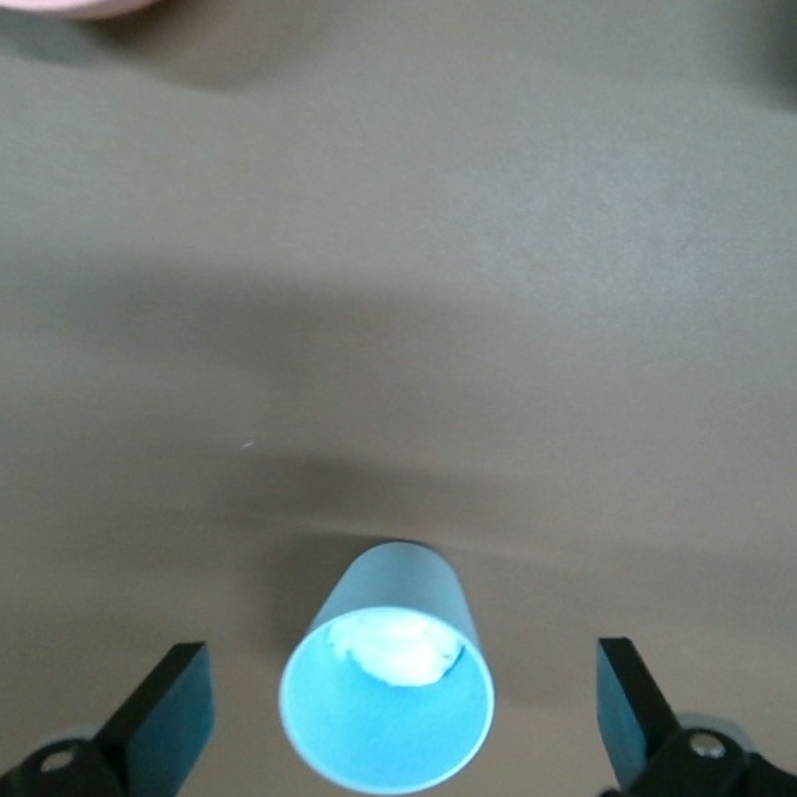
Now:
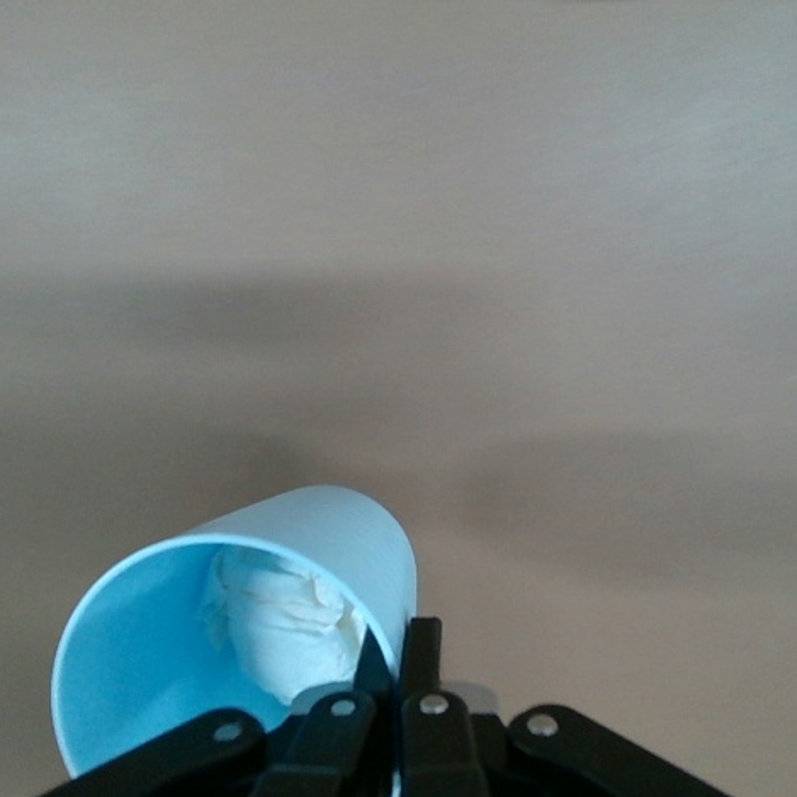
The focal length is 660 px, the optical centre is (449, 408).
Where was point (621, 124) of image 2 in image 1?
[66, 182]
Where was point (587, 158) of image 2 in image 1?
[34, 209]
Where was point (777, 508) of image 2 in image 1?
[226, 568]
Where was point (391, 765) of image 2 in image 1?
on the gripper
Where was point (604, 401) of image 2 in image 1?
[56, 443]
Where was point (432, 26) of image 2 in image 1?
out of view
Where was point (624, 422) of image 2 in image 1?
[76, 465]
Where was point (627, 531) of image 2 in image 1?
[84, 572]
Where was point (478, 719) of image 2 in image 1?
on the gripper
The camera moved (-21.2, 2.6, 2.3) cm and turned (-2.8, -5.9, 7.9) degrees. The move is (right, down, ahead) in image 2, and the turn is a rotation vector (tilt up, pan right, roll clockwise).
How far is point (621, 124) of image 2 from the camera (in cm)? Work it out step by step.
In image 1: (66, 182)
Lens distortion: small
Without the rotation = (66, 182) rotated by (2.8, 5.9, -7.9) degrees = (119, 207)
Shift in x = 119 - 621 = -502 px
Pixels from centre = 119 - 449 = -330 px
Depth = (focal length · move right - pixels from centre · move ahead) / shift = (660 · (-21.2) - (-330) · 2.3) / (-502) = (-13992 - (-759)) / (-502) = -13233 / (-502) = 26.4 cm
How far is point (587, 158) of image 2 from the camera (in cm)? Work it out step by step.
In image 1: (34, 209)
Lens distortion: small
Without the rotation = (34, 209) rotated by (2.8, 5.9, -7.9) degrees = (95, 238)
Shift in x = 95 - 587 = -492 px
Pixels from centre = 95 - 449 = -354 px
Depth = (focal length · move right - pixels from centre · move ahead) / shift = (660 · (-21.2) - (-354) · 2.3) / (-492) = (-13992 - (-814.2)) / (-492) = -13177.8 / (-492) = 26.8 cm
